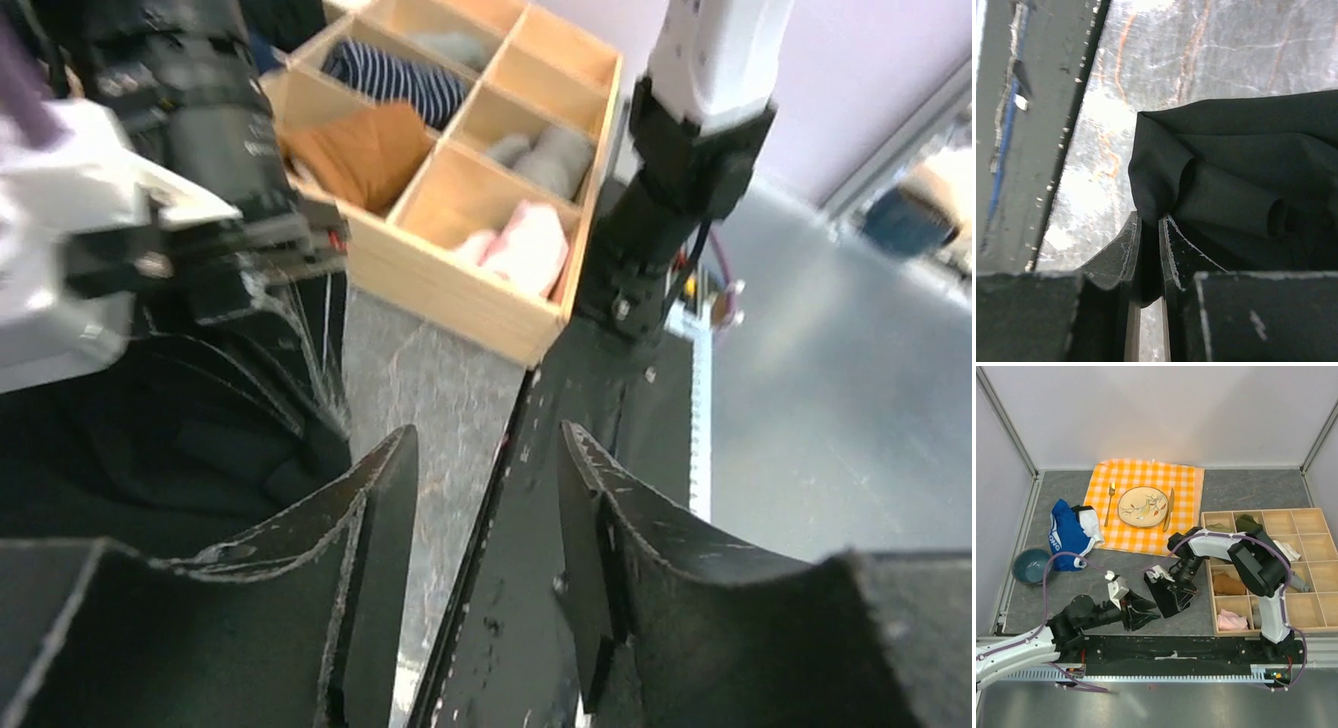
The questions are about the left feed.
* **the black fabric seen at column 152, row 440 lateral side:** Left.
